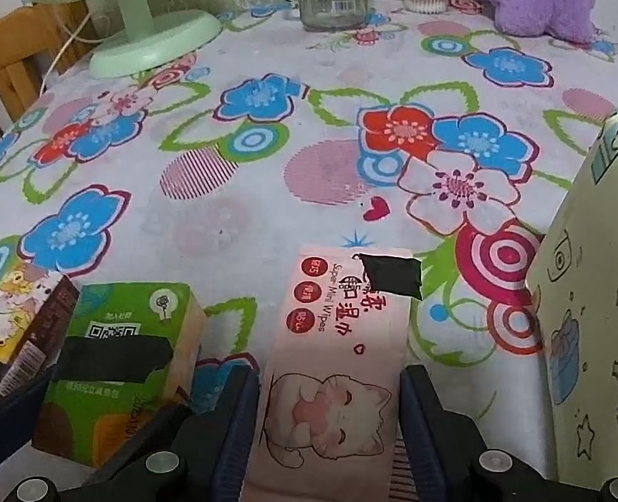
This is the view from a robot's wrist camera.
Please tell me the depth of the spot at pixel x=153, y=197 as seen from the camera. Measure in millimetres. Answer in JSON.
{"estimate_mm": 263}

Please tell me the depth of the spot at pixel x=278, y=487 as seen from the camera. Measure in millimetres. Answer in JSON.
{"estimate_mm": 106}

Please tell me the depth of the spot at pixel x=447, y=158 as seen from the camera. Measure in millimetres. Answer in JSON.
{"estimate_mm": 251}

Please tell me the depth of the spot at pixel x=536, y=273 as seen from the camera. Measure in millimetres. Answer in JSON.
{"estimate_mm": 156}

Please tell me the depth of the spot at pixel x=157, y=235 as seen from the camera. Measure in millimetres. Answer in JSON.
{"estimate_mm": 238}

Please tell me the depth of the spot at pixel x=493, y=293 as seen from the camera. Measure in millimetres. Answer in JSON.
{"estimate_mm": 183}

